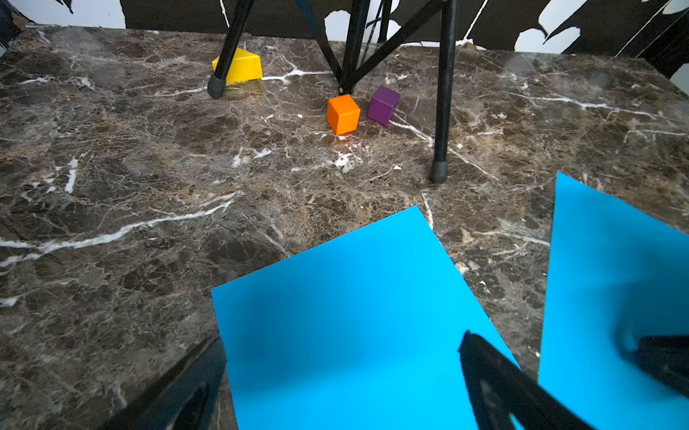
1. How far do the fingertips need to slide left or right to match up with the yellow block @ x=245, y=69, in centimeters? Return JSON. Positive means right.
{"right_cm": -12.2}
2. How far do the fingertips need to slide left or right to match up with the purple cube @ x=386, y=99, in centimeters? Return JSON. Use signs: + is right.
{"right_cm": 5.9}
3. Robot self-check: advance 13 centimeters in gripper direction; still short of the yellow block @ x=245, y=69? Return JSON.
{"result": true}
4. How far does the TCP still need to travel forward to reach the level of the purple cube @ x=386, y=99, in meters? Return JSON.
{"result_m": 0.260}
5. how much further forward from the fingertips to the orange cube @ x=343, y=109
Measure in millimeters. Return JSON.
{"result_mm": 236}
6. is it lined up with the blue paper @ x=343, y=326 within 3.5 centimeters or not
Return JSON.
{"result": false}
